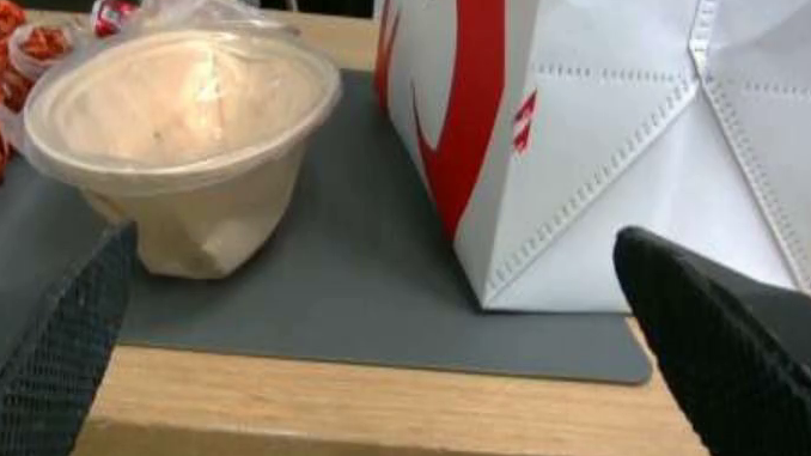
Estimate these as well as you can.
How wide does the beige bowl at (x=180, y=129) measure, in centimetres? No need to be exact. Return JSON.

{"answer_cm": 14}

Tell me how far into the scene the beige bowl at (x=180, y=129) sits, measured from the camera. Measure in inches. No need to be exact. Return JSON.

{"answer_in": 14}

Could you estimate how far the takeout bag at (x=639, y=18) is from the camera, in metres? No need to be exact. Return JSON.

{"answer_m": 0.25}

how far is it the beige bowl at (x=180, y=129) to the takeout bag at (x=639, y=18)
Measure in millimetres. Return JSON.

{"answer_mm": 254}

